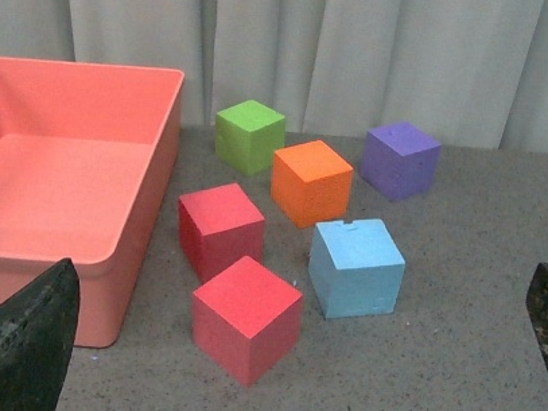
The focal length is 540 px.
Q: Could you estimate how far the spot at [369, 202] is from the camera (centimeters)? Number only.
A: 61
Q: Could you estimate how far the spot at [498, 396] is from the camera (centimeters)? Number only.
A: 42
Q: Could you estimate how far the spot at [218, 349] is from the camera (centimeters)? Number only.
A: 41
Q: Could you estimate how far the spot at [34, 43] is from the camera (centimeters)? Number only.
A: 67
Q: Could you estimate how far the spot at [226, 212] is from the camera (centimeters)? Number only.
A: 48
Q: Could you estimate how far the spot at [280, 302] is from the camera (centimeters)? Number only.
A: 40
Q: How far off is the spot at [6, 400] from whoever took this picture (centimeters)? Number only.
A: 7
